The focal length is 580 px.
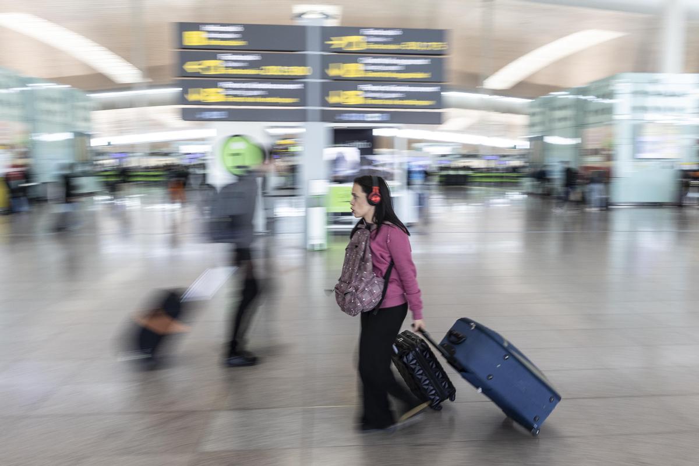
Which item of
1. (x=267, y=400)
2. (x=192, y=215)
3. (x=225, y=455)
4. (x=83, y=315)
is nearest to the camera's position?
(x=225, y=455)

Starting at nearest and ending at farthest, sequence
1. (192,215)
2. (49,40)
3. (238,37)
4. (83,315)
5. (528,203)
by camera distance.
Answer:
(83,315) → (238,37) → (192,215) → (528,203) → (49,40)

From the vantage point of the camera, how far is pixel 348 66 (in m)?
9.84

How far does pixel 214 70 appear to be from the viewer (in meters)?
9.45

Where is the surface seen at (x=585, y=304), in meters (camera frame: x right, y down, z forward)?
(2.63, 0.80, 6.50)

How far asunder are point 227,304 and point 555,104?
24751 mm

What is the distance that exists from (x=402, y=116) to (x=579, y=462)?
25.2ft

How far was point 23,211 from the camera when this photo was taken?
1841 centimetres

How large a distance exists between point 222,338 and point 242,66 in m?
5.61

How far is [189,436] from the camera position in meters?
3.40

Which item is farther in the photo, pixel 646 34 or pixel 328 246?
pixel 646 34

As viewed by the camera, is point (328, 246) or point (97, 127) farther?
point (97, 127)

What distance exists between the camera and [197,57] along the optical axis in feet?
30.9

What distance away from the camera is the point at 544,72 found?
34.7m

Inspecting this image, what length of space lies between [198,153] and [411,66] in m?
41.8

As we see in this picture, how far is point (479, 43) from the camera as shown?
31438 millimetres

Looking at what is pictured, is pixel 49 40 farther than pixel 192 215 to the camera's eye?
Yes

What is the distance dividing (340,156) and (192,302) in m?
8.92

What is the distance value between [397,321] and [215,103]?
23.5 feet

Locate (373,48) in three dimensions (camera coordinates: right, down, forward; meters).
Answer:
(0.40, -3.07, 9.67)

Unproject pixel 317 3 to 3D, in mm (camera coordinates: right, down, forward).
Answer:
(-1511, -10907, 27703)

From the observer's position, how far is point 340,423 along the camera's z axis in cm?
356

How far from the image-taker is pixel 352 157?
13.2m
